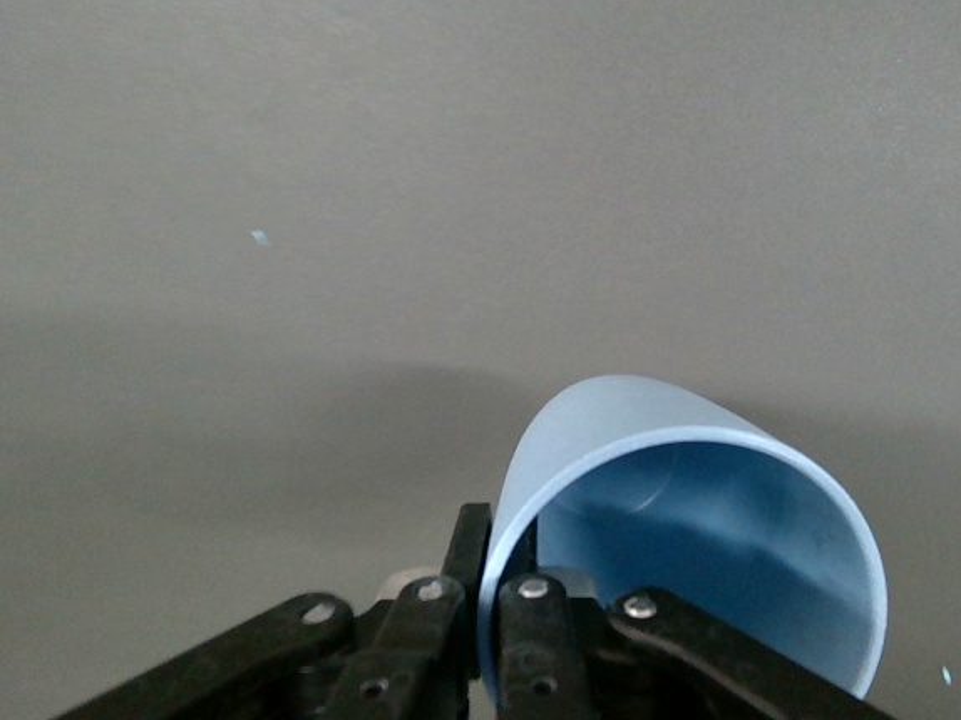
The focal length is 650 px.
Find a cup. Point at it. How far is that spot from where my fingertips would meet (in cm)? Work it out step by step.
Where the fingertips would meet: pixel (500, 570), depth ≈ 16.4 cm
Cup: pixel (704, 504), depth ≈ 20.4 cm
Ahead = object depth - fingertip depth = 20.4 - 16.4 = 4.0 cm
Right of the fingertips ≈ 6.2 cm
Down from the fingertips ≈ -0.6 cm
Straight-line distance = sqrt(ahead^2 + right^2 + down^2) = sqrt(4.0^2 + 6.2^2 + (-0.6)^2) = 7.4 cm
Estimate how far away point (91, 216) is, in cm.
29.3
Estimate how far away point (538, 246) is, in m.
0.30
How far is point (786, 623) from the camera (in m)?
0.16
